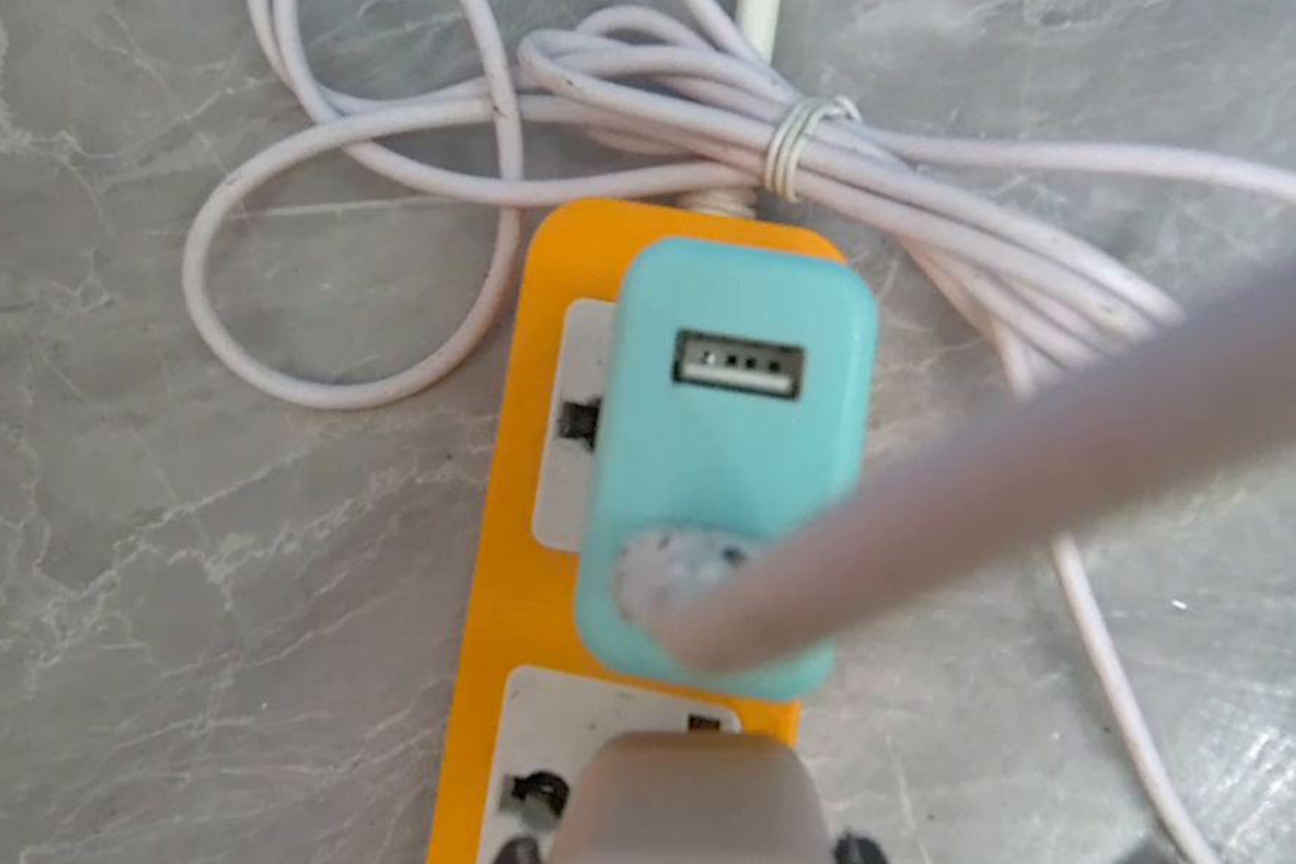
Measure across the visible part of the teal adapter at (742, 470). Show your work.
True span ~ 2.6 cm
Opposite edges: (596, 449), (851, 487)
Apparent span = sqrt((851 - 596)**2 + (487 - 449)**2) = 258 px
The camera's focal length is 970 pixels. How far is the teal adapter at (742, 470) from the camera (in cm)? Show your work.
Distance = focal length * true span / apparent span = 970 * 2.6 / 258 = 9.8 cm
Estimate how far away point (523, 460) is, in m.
0.143
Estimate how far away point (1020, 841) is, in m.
0.160
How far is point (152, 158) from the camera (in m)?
0.189
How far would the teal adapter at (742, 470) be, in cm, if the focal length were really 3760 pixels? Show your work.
Distance = focal length * true span / apparent span = 3760 * 2.6 / 258 = 37.9 cm
